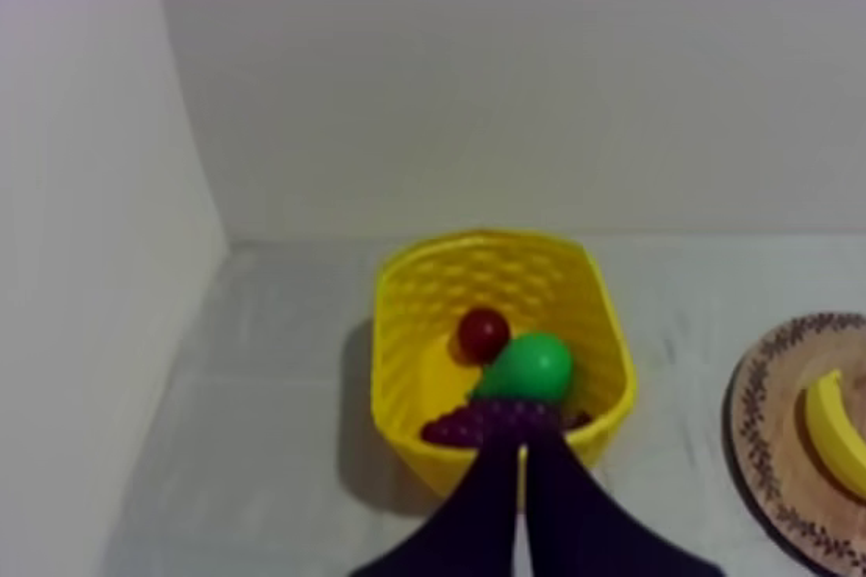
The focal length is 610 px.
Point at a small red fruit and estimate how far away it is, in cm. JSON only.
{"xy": [483, 332], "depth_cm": 54.5}
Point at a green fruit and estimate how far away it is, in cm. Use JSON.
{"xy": [527, 374], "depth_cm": 49.1}
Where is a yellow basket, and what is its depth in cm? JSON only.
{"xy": [524, 274], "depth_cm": 57.0}
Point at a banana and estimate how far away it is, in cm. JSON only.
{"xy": [852, 462], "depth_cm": 42.9}
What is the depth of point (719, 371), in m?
0.55
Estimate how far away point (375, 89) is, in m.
0.62
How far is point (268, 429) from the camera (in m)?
0.52
